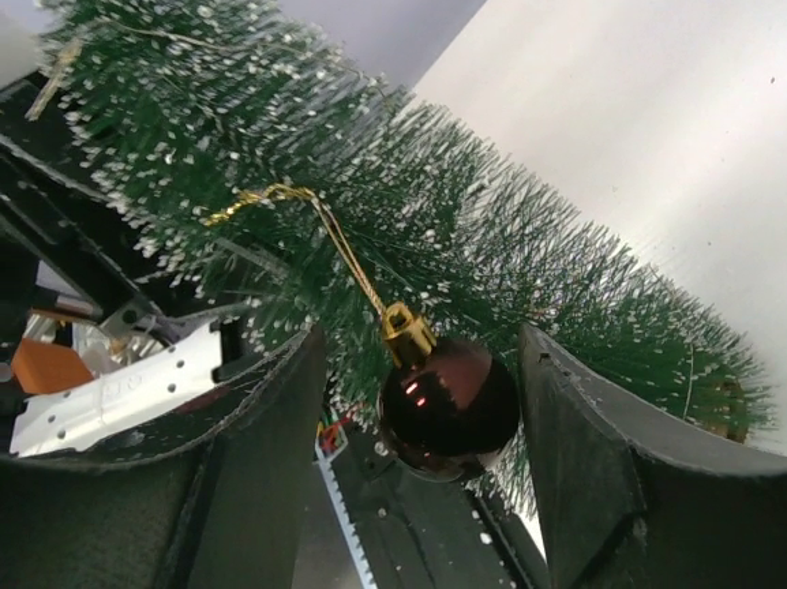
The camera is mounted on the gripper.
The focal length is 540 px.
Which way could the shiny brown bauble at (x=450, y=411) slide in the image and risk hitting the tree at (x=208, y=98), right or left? left
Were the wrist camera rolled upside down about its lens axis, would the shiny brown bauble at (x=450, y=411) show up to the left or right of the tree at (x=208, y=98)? left
